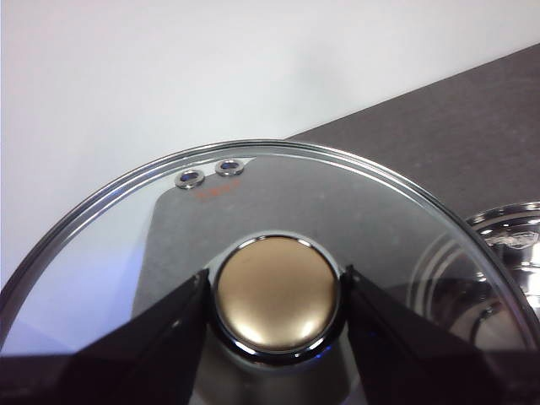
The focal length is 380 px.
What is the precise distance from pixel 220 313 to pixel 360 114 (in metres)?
0.776

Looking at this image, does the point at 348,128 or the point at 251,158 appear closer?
the point at 251,158

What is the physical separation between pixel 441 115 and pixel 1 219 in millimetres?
962

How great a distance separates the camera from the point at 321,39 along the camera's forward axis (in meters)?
0.707

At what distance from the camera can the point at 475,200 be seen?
577mm

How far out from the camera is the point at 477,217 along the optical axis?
40.0cm

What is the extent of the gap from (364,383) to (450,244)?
91 mm

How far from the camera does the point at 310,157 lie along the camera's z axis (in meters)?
0.203

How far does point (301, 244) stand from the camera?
0.123 m

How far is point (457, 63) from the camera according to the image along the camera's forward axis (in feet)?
2.569

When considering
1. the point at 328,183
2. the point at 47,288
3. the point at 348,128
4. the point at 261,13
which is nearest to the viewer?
the point at 47,288

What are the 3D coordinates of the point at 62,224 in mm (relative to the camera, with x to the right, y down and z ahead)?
(-97, 9, 174)

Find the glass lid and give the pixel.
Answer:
(126, 220)

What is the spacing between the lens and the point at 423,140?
702 mm

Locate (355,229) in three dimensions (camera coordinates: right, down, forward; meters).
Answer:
(0.037, 0.013, 0.180)

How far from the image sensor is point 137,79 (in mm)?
703

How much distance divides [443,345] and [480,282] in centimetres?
9.5
